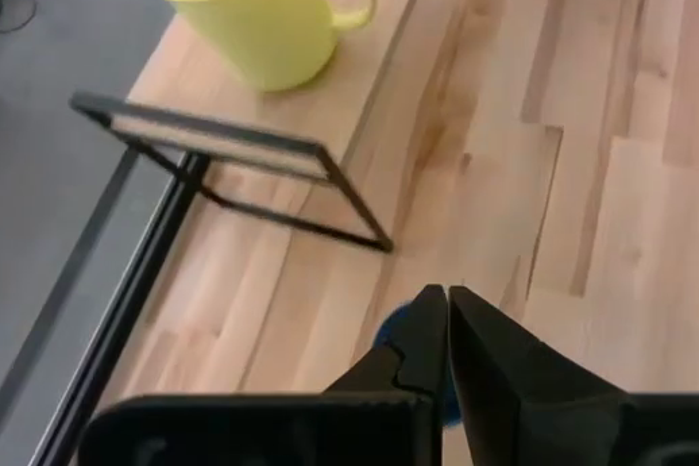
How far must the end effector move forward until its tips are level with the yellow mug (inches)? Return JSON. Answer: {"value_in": 6.7}
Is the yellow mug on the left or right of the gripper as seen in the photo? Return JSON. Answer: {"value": "left"}
